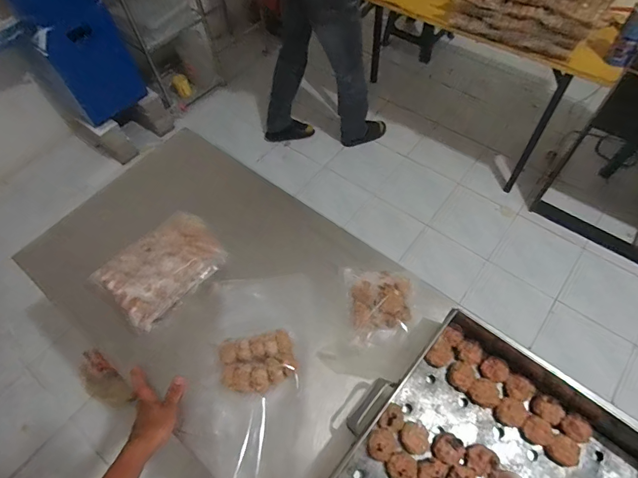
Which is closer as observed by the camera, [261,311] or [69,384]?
[261,311]

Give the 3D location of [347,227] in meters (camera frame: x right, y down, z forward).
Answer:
(0.164, -0.067, 2.244)

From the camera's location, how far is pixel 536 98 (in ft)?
7.069

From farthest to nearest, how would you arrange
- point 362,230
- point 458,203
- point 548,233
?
point 362,230 → point 458,203 → point 548,233

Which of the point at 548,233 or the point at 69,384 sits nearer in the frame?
the point at 69,384

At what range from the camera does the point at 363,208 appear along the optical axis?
2.222m

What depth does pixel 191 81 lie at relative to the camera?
2.283 meters

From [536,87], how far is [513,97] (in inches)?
5.76

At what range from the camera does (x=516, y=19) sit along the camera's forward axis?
4.009 feet

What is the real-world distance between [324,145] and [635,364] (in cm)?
167.9

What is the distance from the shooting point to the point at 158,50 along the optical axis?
2135mm

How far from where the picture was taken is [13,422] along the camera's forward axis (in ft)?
4.645

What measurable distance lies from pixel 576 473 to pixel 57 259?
1.170 meters

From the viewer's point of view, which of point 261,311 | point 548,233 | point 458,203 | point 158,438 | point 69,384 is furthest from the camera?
point 458,203

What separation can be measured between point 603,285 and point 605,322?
5.91 inches

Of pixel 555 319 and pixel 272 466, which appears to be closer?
pixel 272 466

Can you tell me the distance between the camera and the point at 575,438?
0.581 metres

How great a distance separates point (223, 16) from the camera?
2.442 m

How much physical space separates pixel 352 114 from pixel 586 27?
1.038 meters

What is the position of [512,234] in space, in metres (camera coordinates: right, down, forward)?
(0.892, -0.019, 1.778)

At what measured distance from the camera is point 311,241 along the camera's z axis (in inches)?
31.97

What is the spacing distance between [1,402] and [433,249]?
1.786 m

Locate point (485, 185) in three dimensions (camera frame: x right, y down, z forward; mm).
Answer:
(809, -258, 1879)
